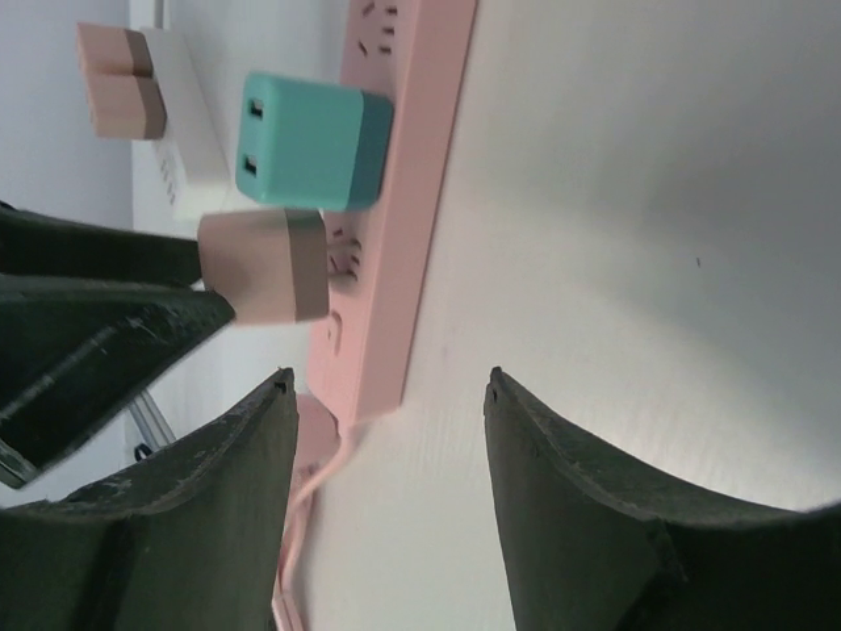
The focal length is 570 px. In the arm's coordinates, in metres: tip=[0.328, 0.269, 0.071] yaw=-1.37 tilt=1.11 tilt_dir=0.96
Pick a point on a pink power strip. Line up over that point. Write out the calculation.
Pink power strip: at (406, 49)
Going straight down, the gripper lands at: (553, 345)
Error right in the image ≈ -0.047 m
Error up in the image ≈ 0.097 m
Image right, in the arm's axes = (cos(yaw), sin(yaw)) = (cos(-1.37), sin(-1.37)) = (0.199, -0.980)
Image up, in the arm's axes = (-sin(yaw), cos(yaw)) = (0.980, 0.199)
Move = error right * image right + error up * image up = -0.047 * (0.199, -0.980) + 0.097 * (0.980, 0.199) = (0.086, 0.065) m
Target = tip + move = (0.328, 0.269) + (0.086, 0.065) = (0.414, 0.334) m
Length of the move = sqrt(0.086^2 + 0.065^2) = 0.108 m
Lined up already (within 0.02 m)? 0.108 >= 0.02, so no
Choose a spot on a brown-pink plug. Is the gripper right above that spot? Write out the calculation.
Brown-pink plug: at (263, 246)
Going straight down, the gripper lands at: (553, 345)
Error right in the image ≈ -0.071 m
Error up in the image ≈ 0.031 m
Image right, in the arm's axes = (cos(yaw), sin(yaw)) = (cos(-1.37), sin(-1.37)) = (0.199, -0.980)
Image up, in the arm's axes = (-sin(yaw), cos(yaw)) = (0.980, 0.199)
Move = error right * image right + error up * image up = -0.071 * (0.199, -0.980) + 0.031 * (0.980, 0.199) = (0.016, 0.076) m
Target = tip + move = (0.328, 0.269) + (0.016, 0.076) = (0.344, 0.345) m
Length of the move = sqrt(0.016^2 + 0.076^2) = 0.078 m
Lined up (within 0.02 m)? 0.078 >= 0.02, so no
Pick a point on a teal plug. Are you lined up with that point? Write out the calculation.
Teal plug: at (313, 134)
Going straight down, the gripper lands at: (553, 345)
Error right in the image ≈ -0.054 m
Error up in the image ≈ 0.068 m
Image right, in the arm's axes = (cos(yaw), sin(yaw)) = (cos(-1.37), sin(-1.37)) = (0.199, -0.980)
Image up, in the arm's axes = (-sin(yaw), cos(yaw)) = (0.980, 0.199)
Move = error right * image right + error up * image up = -0.054 * (0.199, -0.980) + 0.068 * (0.980, 0.199) = (0.056, 0.066) m
Target = tip + move = (0.328, 0.269) + (0.056, 0.066) = (0.384, 0.335) m
Length of the move = sqrt(0.056^2 + 0.066^2) = 0.087 m
Lined up (within 0.02 m)? 0.087 >= 0.02, so no
